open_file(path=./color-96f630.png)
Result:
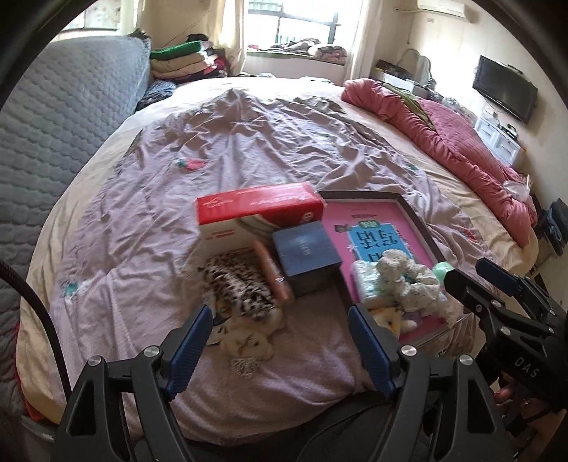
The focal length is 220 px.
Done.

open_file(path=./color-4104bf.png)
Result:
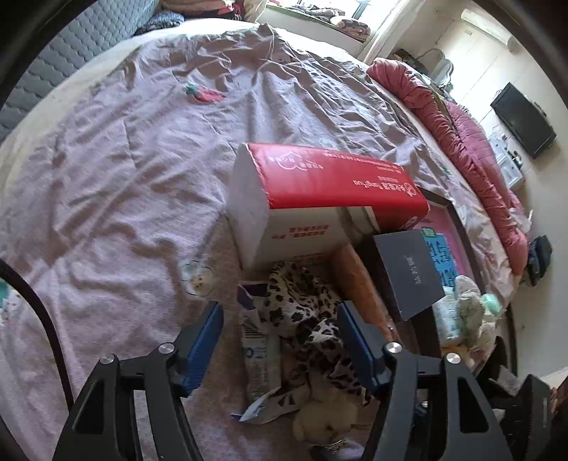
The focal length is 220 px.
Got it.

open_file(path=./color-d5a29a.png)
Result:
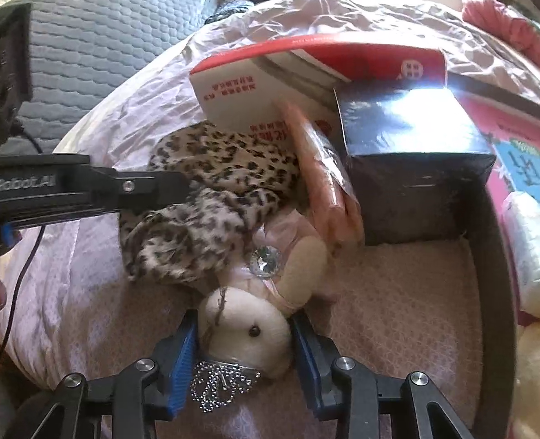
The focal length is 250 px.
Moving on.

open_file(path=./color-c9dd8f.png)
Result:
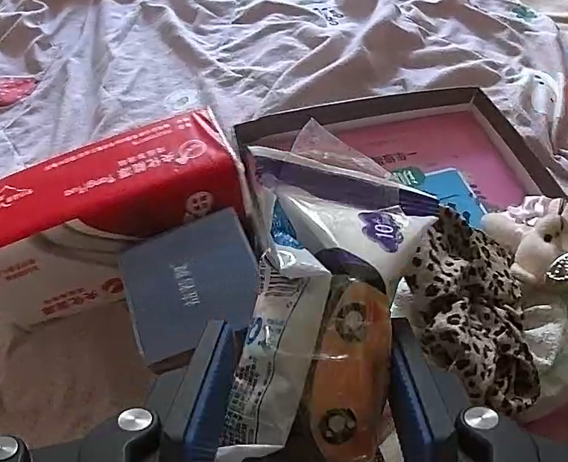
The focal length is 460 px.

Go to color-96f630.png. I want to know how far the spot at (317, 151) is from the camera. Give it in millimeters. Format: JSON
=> {"result_mm": 568}
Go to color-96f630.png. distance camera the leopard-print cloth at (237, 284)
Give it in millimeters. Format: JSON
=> {"result_mm": 228}
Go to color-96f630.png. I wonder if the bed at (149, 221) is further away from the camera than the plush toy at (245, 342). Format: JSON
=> {"result": true}
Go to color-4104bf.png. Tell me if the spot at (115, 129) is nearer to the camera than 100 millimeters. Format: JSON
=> {"result": false}
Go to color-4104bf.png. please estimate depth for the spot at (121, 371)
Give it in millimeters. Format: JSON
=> {"result_mm": 61}
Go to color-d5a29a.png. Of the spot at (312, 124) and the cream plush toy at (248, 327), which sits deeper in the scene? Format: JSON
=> {"result": "spot at (312, 124)"}
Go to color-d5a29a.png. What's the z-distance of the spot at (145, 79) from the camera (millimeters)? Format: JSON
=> {"result_mm": 473}
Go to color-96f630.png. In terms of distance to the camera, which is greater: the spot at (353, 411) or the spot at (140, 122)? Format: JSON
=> {"result": "spot at (140, 122)"}
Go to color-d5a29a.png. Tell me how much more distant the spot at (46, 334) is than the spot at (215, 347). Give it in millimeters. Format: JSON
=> {"result_mm": 38}
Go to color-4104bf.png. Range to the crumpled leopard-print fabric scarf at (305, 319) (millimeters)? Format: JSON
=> {"result_mm": 118}
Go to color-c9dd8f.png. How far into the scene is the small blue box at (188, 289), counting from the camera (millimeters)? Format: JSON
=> {"result_mm": 238}
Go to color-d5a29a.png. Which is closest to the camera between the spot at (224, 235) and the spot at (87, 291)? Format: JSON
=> {"result": "spot at (224, 235)"}
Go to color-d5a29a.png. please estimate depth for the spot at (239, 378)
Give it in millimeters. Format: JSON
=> {"result_mm": 91}
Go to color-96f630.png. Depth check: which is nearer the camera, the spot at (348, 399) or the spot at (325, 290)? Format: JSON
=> {"result": "spot at (348, 399)"}
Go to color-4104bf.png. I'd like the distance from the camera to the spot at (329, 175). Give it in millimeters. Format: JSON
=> {"result_mm": 144}
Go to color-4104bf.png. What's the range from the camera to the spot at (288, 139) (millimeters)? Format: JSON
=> {"result_mm": 266}
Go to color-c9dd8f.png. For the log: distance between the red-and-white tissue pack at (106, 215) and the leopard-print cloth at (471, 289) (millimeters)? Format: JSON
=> {"result_mm": 200}
